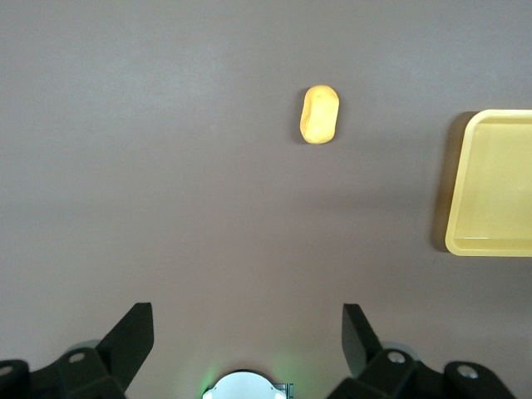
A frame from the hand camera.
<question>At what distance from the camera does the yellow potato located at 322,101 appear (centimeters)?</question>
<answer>49.0cm.</answer>
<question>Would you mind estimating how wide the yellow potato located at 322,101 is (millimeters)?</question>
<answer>53mm.</answer>
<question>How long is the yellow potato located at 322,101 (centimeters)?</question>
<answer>9.0cm.</answer>
